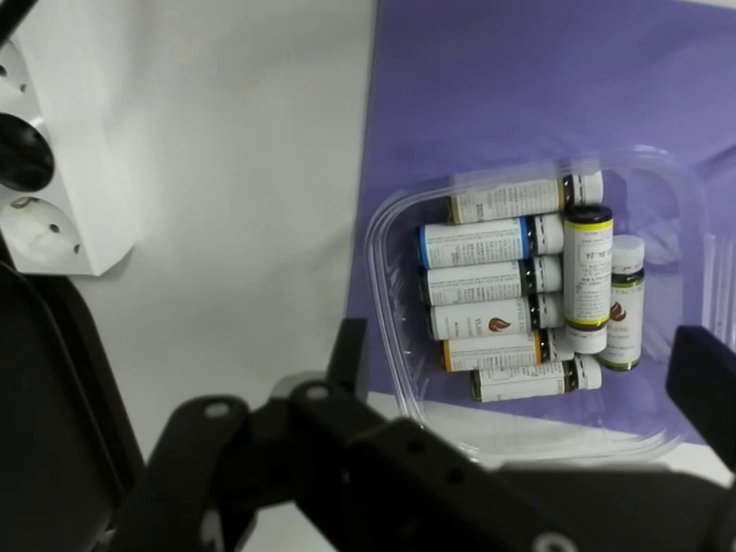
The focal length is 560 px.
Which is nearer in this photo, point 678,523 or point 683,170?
point 678,523

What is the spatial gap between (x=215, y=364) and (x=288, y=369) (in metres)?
0.050

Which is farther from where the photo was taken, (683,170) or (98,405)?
(98,405)

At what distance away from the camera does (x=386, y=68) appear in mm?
277

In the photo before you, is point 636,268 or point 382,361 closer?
point 636,268

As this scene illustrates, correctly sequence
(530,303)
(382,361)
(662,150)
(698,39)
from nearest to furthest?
(698,39), (662,150), (530,303), (382,361)

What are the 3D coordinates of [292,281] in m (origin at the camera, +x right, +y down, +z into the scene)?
(-0.046, 0.004, 0.350)

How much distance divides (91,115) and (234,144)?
70mm

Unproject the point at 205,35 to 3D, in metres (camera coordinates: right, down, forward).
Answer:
(-0.078, -0.117, 0.284)

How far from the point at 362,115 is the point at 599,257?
0.466ft

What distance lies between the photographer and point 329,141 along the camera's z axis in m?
0.301

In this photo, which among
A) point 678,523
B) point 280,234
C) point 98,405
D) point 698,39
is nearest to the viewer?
point 678,523

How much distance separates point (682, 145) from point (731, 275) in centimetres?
8.6

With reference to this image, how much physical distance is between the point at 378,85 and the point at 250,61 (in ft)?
0.212

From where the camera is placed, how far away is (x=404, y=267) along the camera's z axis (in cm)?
33.1

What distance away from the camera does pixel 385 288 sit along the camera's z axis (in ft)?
1.121

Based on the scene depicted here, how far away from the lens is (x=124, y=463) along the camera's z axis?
1.437 feet

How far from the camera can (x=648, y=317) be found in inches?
12.75

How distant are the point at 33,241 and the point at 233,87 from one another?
13.3 cm

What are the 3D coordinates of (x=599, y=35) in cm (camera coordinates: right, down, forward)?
(10.8, -11.2, 25.4)

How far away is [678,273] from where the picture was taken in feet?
1.007

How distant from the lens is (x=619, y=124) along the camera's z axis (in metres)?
0.272

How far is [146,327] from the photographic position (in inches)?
15.13
